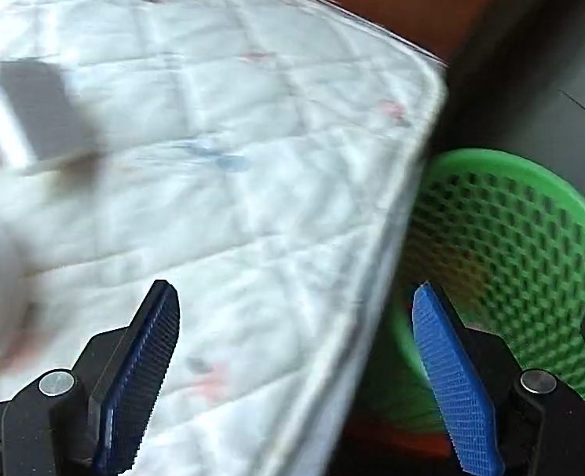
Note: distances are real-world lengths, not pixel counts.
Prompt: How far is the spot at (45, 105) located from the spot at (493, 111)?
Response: 73.3 cm

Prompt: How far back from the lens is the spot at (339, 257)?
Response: 27.2 cm

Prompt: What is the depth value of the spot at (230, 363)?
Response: 22.7 cm

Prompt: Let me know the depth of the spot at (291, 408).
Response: 22.7 cm

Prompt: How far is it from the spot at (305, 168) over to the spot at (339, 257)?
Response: 6.1 cm

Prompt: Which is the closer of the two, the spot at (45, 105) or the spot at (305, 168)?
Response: the spot at (45, 105)

